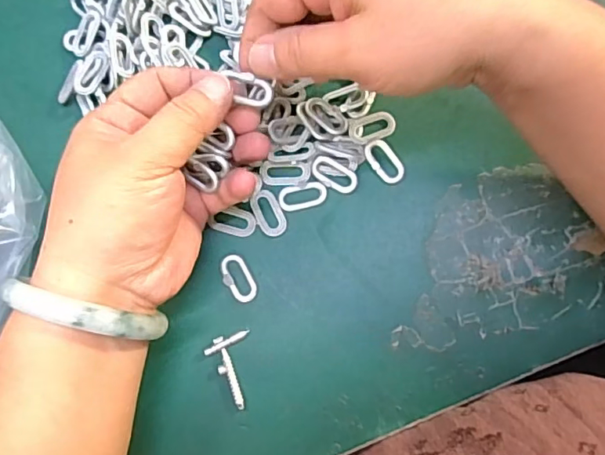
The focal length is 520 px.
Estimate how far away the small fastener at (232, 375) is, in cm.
26.8
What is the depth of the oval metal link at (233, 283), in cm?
27.6
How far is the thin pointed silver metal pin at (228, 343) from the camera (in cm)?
27.1
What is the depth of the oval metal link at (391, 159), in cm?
28.5
